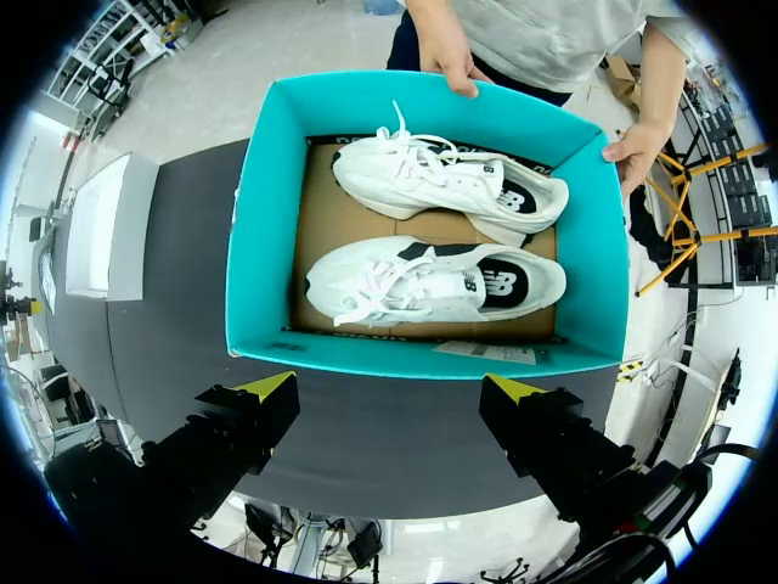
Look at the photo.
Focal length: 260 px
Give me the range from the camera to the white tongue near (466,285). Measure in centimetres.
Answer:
25.7
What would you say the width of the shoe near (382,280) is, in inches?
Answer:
3.1
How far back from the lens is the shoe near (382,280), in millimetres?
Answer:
259
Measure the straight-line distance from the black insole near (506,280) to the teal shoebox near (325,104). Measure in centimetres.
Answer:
30.6
